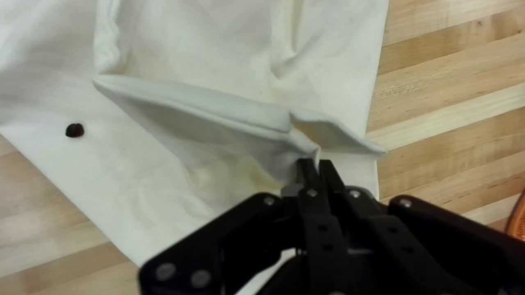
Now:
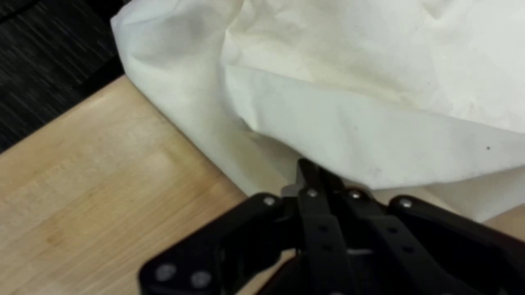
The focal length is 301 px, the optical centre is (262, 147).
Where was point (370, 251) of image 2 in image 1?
on the gripper
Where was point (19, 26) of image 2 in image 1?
out of view
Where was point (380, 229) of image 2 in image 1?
on the gripper
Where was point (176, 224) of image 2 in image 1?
out of view
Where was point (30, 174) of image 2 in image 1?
out of view
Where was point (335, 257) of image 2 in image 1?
on the gripper
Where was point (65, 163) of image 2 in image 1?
out of view
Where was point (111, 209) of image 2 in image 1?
out of view
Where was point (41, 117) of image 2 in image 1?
out of view
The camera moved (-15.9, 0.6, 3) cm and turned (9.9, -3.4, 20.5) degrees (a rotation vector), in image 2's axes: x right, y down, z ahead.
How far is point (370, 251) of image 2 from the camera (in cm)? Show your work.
Same point in image 1: it moves with the camera, so can't triangulate
Estimated depth ≈ 9.6 cm
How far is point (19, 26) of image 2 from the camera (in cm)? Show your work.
Same point in image 1: out of view, so can't triangulate
Estimated depth ≈ 101.0 cm
